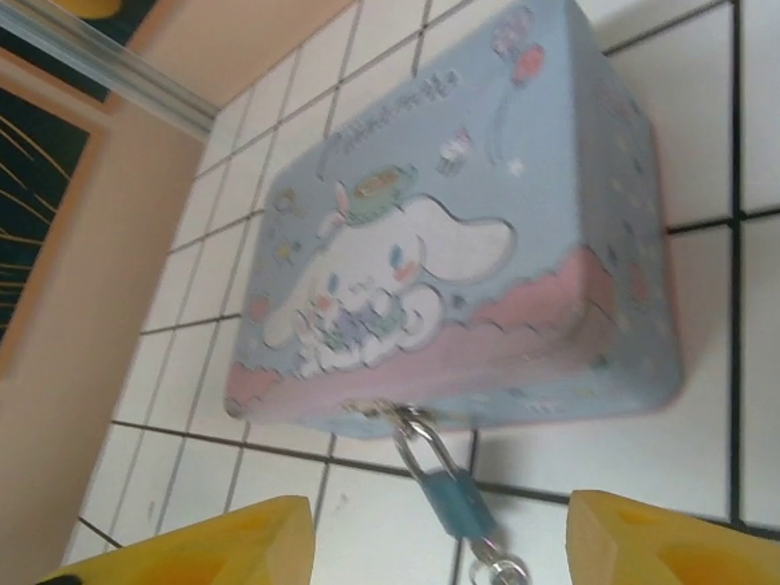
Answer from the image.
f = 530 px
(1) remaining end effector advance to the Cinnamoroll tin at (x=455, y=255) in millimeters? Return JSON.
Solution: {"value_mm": 82}
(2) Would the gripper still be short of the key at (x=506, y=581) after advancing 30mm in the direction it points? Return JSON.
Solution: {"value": true}
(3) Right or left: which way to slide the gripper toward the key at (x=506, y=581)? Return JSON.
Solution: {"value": "right"}
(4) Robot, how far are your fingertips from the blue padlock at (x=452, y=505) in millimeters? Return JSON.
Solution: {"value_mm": 105}
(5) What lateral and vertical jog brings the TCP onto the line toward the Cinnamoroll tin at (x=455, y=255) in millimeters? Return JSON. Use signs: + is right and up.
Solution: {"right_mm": 6, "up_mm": 21}
